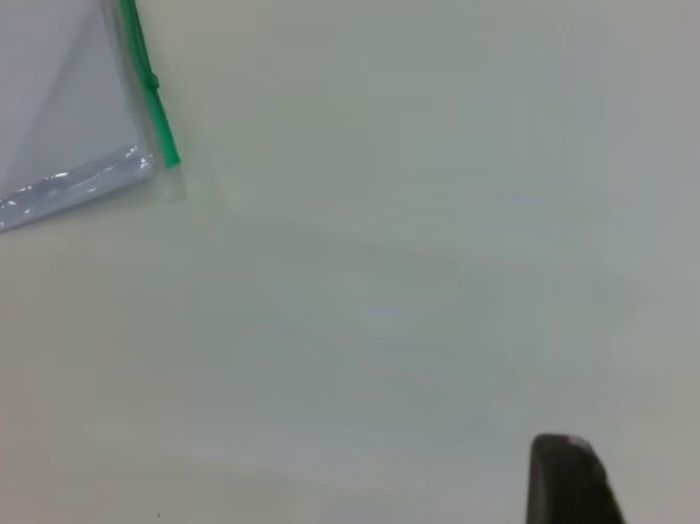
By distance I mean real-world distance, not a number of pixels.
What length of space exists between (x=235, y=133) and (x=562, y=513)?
513mm

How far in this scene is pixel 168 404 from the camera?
49.8 cm

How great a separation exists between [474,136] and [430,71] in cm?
6.4

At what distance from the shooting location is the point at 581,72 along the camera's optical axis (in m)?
0.64

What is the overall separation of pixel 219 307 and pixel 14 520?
160 mm

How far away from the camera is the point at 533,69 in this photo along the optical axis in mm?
637

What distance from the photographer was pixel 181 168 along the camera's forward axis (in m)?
0.57

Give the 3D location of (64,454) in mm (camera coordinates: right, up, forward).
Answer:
(-158, -106, 481)

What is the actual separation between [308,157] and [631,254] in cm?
22.3

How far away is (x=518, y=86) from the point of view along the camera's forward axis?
0.63 metres

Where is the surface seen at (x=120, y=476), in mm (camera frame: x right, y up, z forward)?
(-126, -118, 477)

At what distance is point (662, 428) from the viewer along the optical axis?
1.656ft

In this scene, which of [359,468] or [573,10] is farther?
[573,10]

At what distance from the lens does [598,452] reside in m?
0.50

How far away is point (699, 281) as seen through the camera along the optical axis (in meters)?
0.56

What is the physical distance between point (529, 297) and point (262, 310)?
168 millimetres

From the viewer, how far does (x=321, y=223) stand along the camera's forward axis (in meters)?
0.56

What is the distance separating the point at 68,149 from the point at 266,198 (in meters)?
0.13

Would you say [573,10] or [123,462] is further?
[573,10]

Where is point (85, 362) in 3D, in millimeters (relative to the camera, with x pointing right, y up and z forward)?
(-153, -58, 504)
